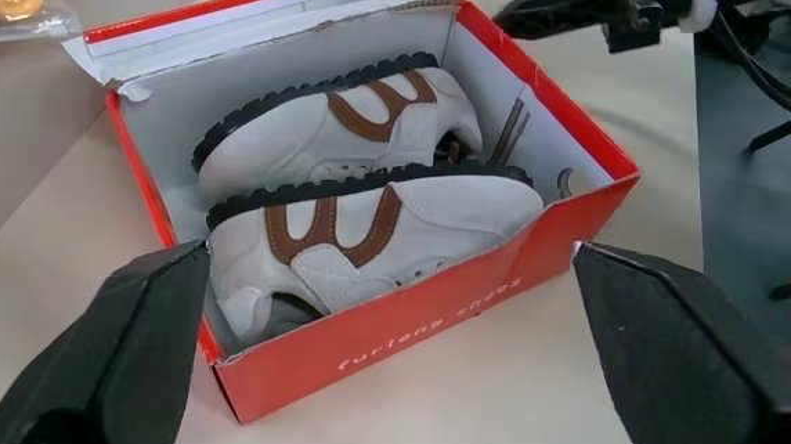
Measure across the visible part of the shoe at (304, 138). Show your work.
True size ≈ 14.2 cm
Endpoints: (195, 166), (466, 98)
Size in pixels = √((466 - 195)² + (166 - 98)²) = 279 px
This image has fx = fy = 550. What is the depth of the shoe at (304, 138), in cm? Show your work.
Distance = focal length × true size / size in pixels = 550 × 14.2 / 279 = 28.0 cm
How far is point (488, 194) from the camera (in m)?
0.232
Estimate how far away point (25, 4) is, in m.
0.353
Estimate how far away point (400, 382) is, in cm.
24.5
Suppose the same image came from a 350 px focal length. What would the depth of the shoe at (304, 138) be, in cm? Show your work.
Distance = focal length × true size / size in pixels = 350 × 14.2 / 279 = 17.8 cm
